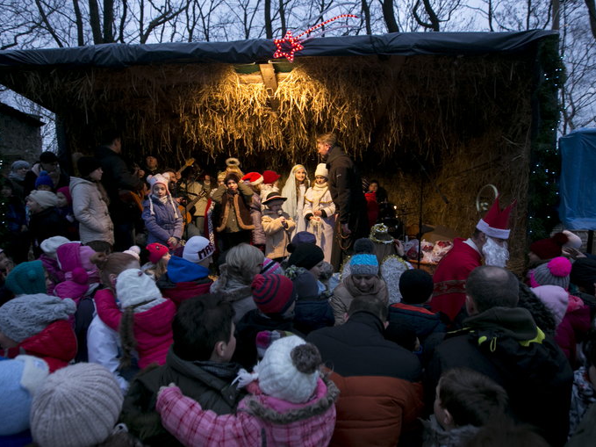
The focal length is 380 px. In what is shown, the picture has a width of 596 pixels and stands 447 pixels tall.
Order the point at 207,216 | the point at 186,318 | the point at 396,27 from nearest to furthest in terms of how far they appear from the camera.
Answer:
1. the point at 186,318
2. the point at 207,216
3. the point at 396,27

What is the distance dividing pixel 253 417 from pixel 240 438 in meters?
0.09

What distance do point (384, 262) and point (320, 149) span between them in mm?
2672

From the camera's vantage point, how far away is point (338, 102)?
6.40m

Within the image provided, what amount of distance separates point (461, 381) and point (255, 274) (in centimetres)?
151

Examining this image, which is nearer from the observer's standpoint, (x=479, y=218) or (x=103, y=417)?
(x=103, y=417)

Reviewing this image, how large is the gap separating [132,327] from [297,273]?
48.6 inches

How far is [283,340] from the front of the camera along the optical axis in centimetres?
150

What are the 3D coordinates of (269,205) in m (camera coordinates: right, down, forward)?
(-0.50, -0.30, 6.57)

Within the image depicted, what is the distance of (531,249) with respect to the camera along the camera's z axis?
13.2 ft

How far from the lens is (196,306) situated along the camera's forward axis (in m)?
1.69

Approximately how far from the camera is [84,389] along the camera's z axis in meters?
1.30

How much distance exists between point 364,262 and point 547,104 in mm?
3673

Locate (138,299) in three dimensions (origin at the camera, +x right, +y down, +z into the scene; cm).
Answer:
(-92, 44, 222)

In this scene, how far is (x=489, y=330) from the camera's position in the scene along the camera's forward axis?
1847mm

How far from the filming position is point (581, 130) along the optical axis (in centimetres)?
477

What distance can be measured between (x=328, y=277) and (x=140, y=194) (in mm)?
3920

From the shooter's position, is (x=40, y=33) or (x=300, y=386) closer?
(x=300, y=386)

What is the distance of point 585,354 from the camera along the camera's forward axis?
1638 millimetres

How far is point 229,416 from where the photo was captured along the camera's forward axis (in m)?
1.47

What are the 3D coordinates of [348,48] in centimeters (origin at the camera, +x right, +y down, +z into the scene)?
(61, -215, 473)

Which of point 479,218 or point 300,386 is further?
point 479,218

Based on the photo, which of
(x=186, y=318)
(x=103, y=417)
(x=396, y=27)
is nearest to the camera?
(x=103, y=417)
